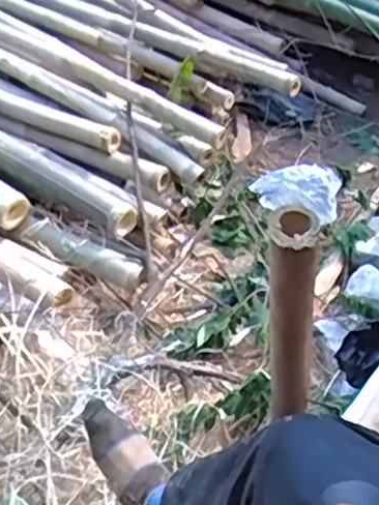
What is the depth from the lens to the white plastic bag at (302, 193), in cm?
188.3
